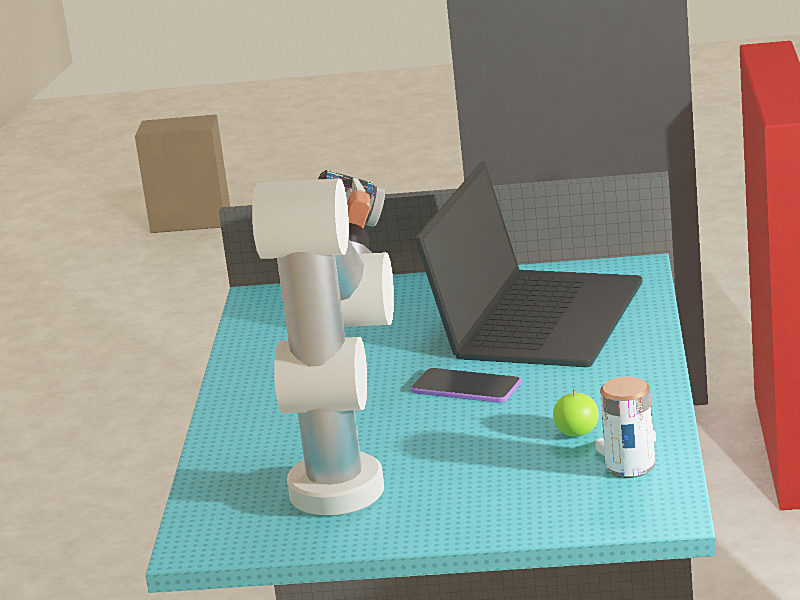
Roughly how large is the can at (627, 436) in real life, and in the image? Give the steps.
Actual span ≈ 13.4 cm
Opposite edges: (624, 377), (630, 477)
Span in the image = √((630 − 624)² + (477 − 377)²) = 100 px
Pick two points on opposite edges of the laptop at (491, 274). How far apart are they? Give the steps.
Actual span ≈ 32.1 cm
Opposite edges: (425, 226), (598, 353)
Span in the image = √((598 − 425)² + (353 − 226)²) = 215 px
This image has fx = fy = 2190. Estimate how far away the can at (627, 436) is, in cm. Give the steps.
Depth = focal length × actual span ÷ span in the image = 2190 × 13.4 ÷ 100 = 293.5 cm
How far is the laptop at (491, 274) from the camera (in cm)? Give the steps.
Depth = focal length × actual span ÷ span in the image = 2190 × 32.1 ÷ 215 = 327.0 cm
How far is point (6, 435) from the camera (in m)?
5.378
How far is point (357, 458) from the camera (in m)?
2.924
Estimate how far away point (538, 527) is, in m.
2.824
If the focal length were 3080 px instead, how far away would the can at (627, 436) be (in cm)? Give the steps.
Depth = focal length × actual span ÷ span in the image = 3080 × 13.4 ÷ 100 = 412.7 cm
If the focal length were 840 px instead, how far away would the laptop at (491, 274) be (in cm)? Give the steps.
Depth = focal length × actual span ÷ span in the image = 840 × 32.1 ÷ 215 = 125.4 cm
